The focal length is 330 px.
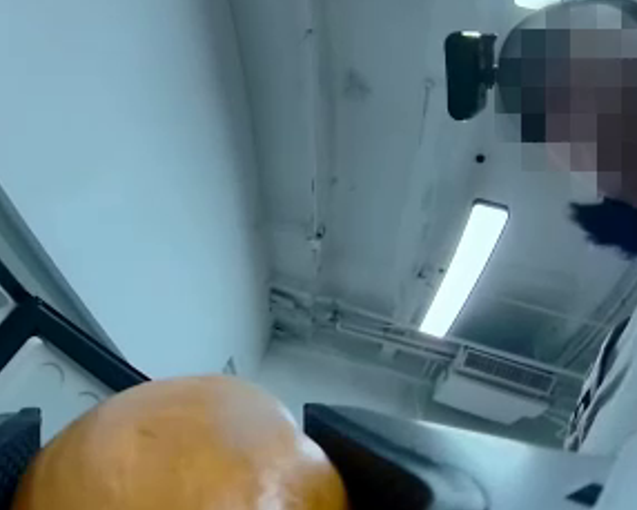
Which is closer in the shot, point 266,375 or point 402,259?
point 402,259

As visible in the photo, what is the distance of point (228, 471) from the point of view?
7.4 centimetres

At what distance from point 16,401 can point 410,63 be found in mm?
2350

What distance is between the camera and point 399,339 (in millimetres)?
3493

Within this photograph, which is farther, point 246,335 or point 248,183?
point 246,335

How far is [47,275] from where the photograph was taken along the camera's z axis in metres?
0.999

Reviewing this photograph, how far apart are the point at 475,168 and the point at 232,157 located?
5.248ft

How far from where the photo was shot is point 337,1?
1.792 metres

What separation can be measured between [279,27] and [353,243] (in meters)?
1.784

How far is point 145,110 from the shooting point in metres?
1.231

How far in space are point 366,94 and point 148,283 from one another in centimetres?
178.2

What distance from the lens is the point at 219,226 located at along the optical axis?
2.090m

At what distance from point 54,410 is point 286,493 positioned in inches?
14.01

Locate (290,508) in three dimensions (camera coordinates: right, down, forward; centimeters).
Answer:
(-0.2, 6.2, 7.5)

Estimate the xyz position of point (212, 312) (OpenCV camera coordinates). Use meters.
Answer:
(-0.708, 0.412, 2.256)

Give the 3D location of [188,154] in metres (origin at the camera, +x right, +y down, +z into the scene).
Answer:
(-0.639, -0.527, 1.604)

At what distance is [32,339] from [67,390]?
7.8cm

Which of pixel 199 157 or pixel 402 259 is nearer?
pixel 199 157

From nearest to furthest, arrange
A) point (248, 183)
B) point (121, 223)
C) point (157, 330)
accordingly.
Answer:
1. point (121, 223)
2. point (157, 330)
3. point (248, 183)

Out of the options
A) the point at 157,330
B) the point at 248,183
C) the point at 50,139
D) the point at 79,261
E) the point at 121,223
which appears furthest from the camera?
the point at 248,183

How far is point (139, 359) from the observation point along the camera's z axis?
5.153 feet

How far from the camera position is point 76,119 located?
90.2 cm

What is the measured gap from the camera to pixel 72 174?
0.937 metres
